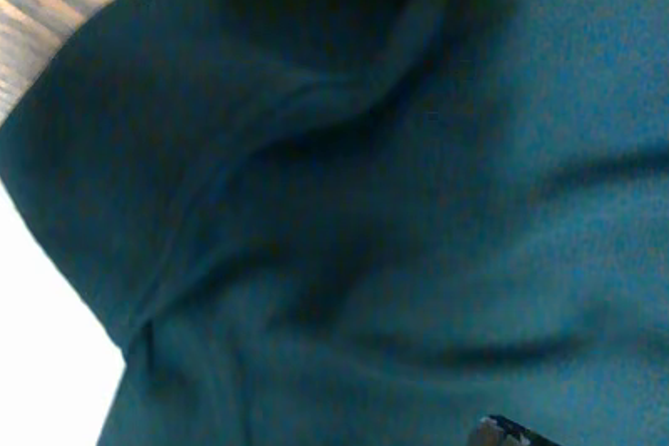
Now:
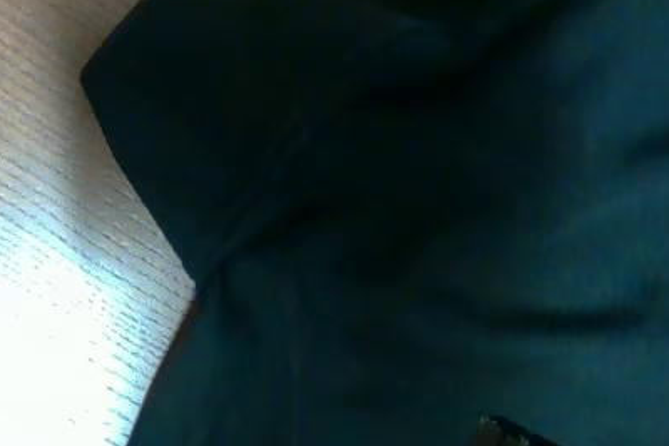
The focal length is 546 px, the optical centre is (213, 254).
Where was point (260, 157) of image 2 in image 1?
[172, 221]
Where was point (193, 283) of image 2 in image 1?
[119, 351]
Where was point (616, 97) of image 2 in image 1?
[527, 130]
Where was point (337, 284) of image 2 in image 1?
[265, 339]
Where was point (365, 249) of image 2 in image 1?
[290, 301]
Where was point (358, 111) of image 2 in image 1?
[267, 166]
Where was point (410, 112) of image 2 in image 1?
[320, 163]
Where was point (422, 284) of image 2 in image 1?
[353, 331]
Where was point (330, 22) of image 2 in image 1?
[228, 84]
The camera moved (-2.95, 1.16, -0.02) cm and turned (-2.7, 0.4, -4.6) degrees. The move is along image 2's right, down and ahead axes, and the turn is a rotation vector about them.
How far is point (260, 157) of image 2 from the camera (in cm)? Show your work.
Same point in image 1: (172, 221)
Lens distortion: small
With the camera's turn undone = (172, 221) rotated by (2.7, -0.4, 4.6) degrees = (172, 192)
Shift in x = 172 - 260 = -88 px
Pixels from centre = 172 - 213 = -41 px
Depth = (focal length * move right - pixels from centre * move ahead) / shift = (546 * (-2.95) - (-41) * (-0.02)) / (-88) = (-1610.7 - 0.82) / (-88) = -1611.52 / (-88) = 18.3 cm
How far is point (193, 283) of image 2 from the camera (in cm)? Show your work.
Same point in image 1: (119, 351)
Lens distortion: small
With the camera's turn undone = (119, 351) rotated by (2.7, -0.4, 4.6) degrees = (109, 317)
Shift in x = 109 - 193 = -84 px
Pixels from centre = 109 - 213 = -104 px
Depth = (focal length * move right - pixels from centre * move ahead) / shift = (546 * (-2.95) - (-104) * (-0.02)) / (-84) = (-1610.7 - 2.08) / (-84) = -1612.78 / (-84) = 19.2 cm
